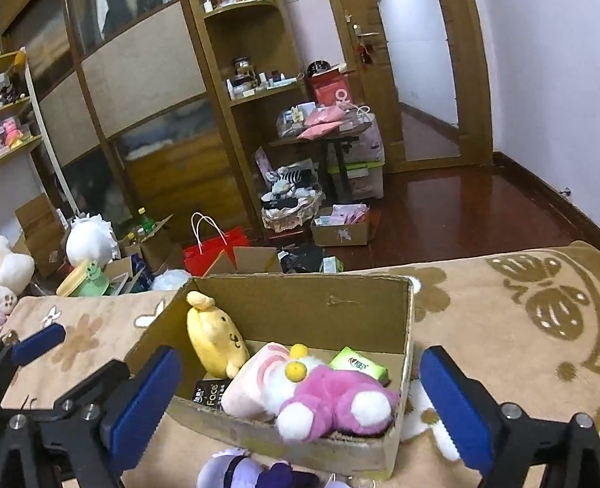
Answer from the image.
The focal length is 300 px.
the surface at (263, 141) camera depth (mm) ... 1465
sensor-to-surface at (464, 475) distance (mm) ... 161
line length the surface at (387, 25) to the surface at (307, 249) (mm) ... 1475
the surface at (486, 251) range from camera (mm) ... 1094
